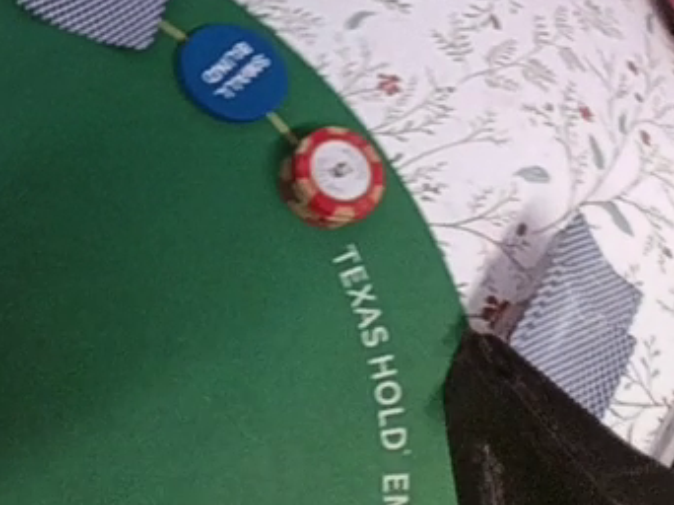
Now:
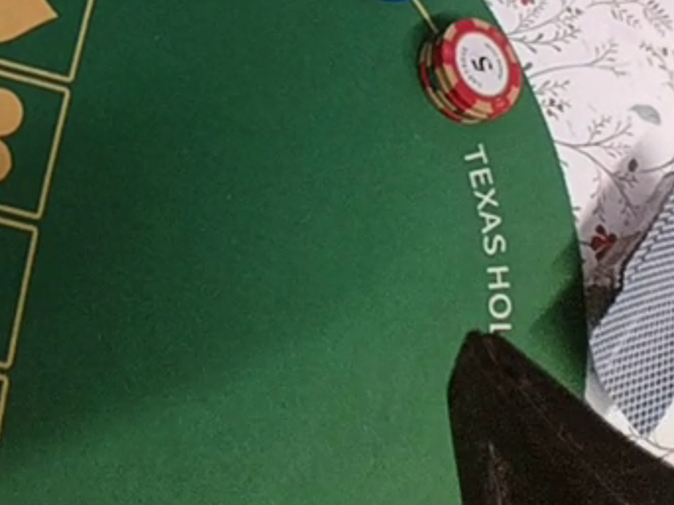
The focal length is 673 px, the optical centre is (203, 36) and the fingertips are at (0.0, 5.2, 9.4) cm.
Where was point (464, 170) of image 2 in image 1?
[334, 273]
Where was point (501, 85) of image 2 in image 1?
[363, 187]
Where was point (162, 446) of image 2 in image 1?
out of view
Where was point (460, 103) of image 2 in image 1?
[321, 212]
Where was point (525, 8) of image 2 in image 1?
[391, 99]
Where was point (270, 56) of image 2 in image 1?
[131, 196]
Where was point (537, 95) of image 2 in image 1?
[408, 184]
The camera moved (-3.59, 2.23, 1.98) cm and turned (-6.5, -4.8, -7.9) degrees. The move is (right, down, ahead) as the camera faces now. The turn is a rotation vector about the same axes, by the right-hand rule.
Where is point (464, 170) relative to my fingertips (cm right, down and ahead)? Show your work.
Same point in image 1: (334, 273)
Lens distortion: too large to triangulate
Estimated depth ≈ 23.9 cm
Right of the camera ≈ 9.9 cm
Down from the camera ≈ 5.1 cm
From the fingertips = (right, down, depth) − fingertips = (9.9, 5.1, 23.9) − (0.0, 5.2, 9.4) = (9.9, -0.1, 14.5) cm
Is that point where the fingertips would close? no
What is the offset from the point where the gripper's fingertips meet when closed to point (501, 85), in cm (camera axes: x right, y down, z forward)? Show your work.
Same point in image 1: (363, 187)
Lens distortion: too large to triangulate
Estimated depth ≈ 24.5 cm
Right of the camera ≈ 11.6 cm
Down from the camera ≈ 1.9 cm
From the fingertips = (right, down, depth) − fingertips = (11.6, 1.9, 24.5) − (0.0, 5.2, 9.4) = (11.6, -3.3, 15.1) cm
Is that point where the fingertips would close? no
